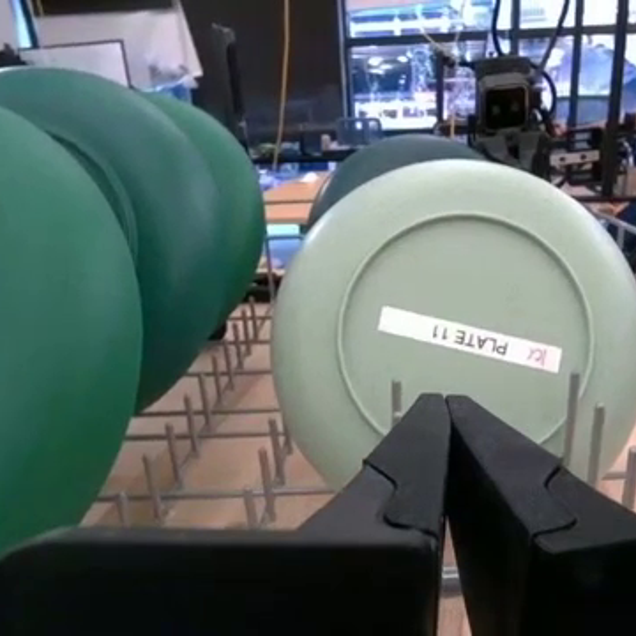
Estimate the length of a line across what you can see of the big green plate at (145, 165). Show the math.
Real size ~ 18.7 cm
Edge pixels: (48, 69), (204, 341)
Size in the image = sqrt((204 - 48)**2 + (341 - 69)**2) = 314 px
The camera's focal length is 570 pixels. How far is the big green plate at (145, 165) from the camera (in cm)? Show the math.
Depth = focal length * real size / size in the image = 570 * 18.7 / 314 = 33.9 cm
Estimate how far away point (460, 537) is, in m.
0.091
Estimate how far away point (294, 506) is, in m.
0.324
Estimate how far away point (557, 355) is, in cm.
24.6
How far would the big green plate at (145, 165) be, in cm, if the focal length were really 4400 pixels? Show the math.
Depth = focal length * real size / size in the image = 4400 * 18.7 / 314 = 262.0 cm
